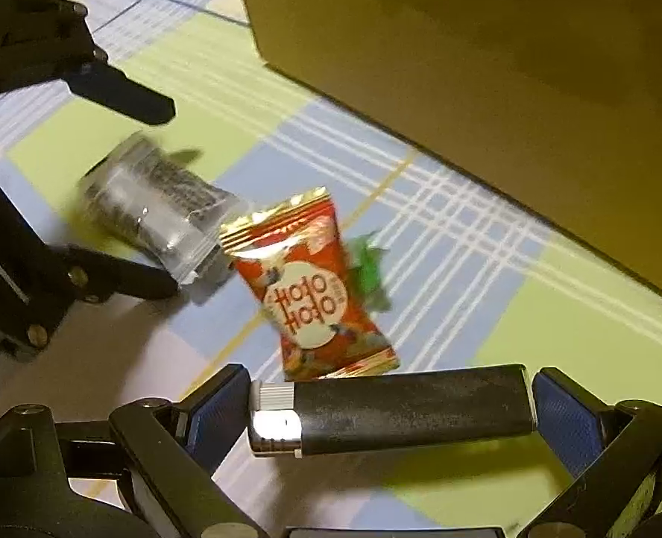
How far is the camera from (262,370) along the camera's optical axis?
20.3cm

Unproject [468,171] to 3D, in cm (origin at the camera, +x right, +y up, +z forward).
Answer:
(6.0, 4.2, 23.6)

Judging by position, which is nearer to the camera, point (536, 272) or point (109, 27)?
point (536, 272)

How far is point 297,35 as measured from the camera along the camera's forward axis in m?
0.261

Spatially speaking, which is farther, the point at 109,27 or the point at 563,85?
the point at 109,27

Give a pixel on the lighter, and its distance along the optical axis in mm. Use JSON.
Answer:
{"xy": [393, 411], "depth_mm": 135}

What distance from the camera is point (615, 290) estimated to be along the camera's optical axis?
198mm

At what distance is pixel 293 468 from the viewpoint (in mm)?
180

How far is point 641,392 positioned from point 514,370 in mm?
72

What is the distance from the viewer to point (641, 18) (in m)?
0.121

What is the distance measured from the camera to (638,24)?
0.405 ft

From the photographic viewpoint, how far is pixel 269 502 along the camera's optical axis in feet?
0.570

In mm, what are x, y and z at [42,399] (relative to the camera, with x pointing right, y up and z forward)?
(-122, -55, 207)

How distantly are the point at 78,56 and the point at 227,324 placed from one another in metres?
0.133

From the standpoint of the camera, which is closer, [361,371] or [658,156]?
[658,156]

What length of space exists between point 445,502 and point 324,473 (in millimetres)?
41

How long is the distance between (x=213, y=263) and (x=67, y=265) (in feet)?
0.225

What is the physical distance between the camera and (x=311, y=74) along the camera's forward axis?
28.0cm
